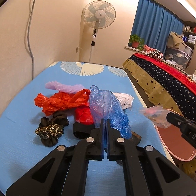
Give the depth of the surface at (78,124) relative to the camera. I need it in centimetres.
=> It's roughly 18.0 centimetres from the lens.
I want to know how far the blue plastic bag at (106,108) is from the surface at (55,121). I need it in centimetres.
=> Around 11.1 centimetres.
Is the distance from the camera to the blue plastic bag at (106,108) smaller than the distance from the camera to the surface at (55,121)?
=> Yes
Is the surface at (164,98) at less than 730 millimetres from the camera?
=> Yes
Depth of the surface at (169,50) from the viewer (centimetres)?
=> I'd estimate 168.4 centimetres.
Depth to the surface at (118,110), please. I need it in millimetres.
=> It's 146 millimetres away.
